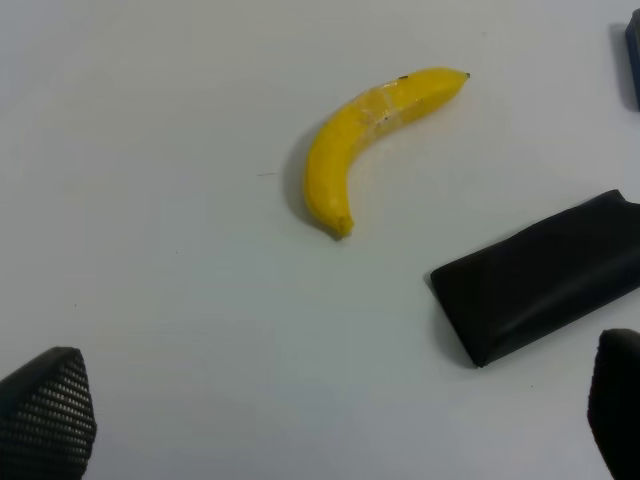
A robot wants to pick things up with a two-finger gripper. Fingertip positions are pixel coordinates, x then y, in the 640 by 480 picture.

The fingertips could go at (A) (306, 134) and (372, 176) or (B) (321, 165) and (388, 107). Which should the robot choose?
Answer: A

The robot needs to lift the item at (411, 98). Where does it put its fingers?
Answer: [[317, 115], [412, 146]]

